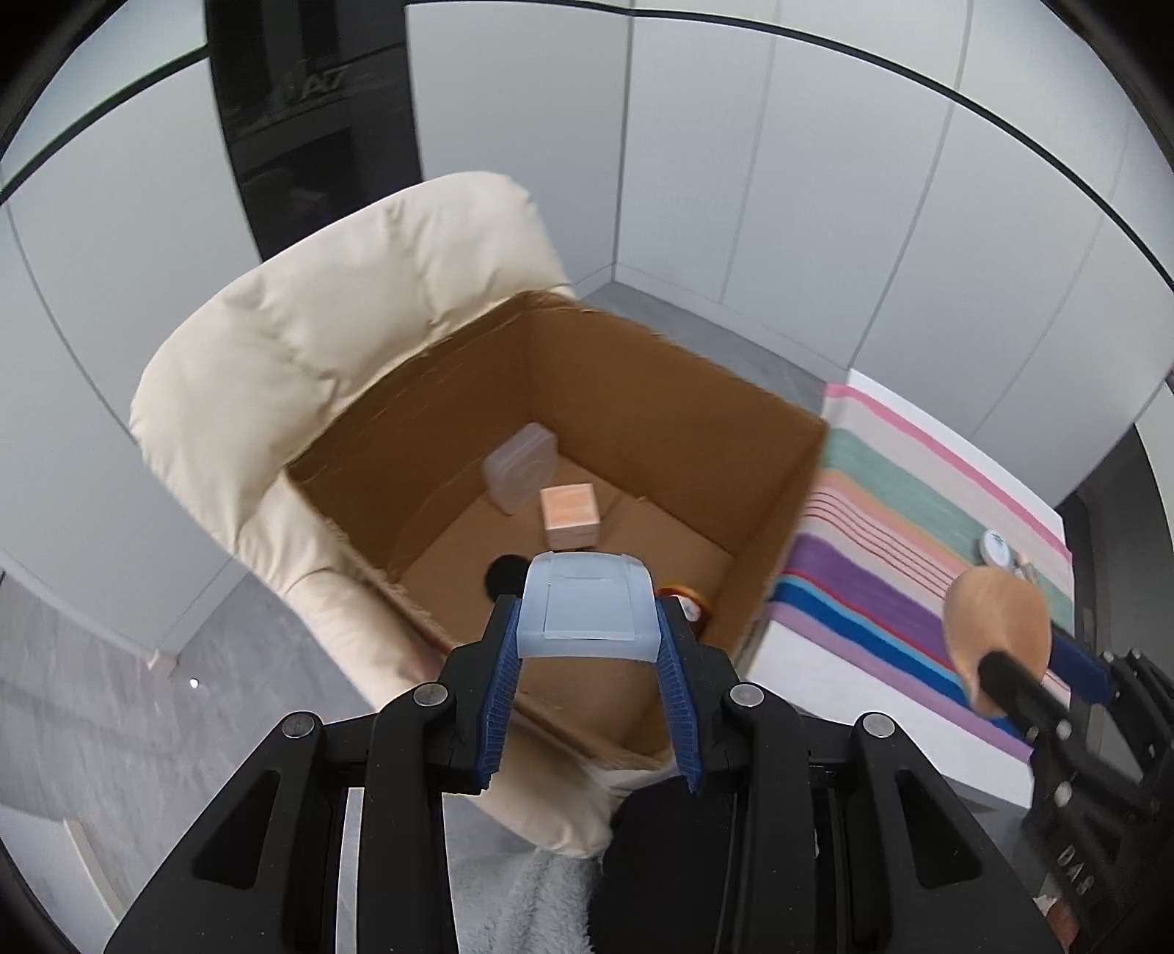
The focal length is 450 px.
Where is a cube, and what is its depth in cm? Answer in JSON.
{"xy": [571, 516], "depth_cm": 44.3}
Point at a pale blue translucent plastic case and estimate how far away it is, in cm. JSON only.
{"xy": [585, 606], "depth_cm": 11.5}
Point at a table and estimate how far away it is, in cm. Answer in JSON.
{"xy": [844, 680], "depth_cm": 36.3}
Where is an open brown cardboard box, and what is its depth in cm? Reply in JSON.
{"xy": [661, 397], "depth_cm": 39.3}
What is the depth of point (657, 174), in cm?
113.4
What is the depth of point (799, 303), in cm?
116.6
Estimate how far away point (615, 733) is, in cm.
37.0
